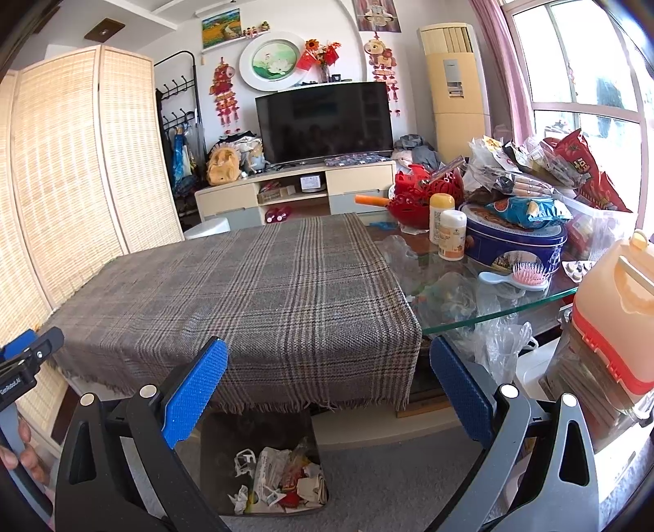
Of the dark bin at (229, 442) and the TV at (327, 121), which sits deeper in the scene?
the TV
How far away does the pink hairbrush at (527, 276) sit from the point where this was shot in centimetres?
30.2 cm
At what distance from the camera does the spot at pixel (202, 186) appear in centimetres?
189.3 cm
Tell me the distance from the camera to the spot at pixel (370, 402). (Unit: centimetres)
33.6 cm
The trash at (286, 479) and the red basket at (425, 192): which one is nearer to the camera?
the trash
Where along the depth axis is the blue tin at (515, 246), counting from the camera in centimetres?
32.8 cm
Report the depth value at the spot at pixel (246, 319). (Unit: centimetres)
33.9 cm
Tell me the distance from the camera to the spot at pixel (270, 56). (Unit: centimetres)
159.2 cm
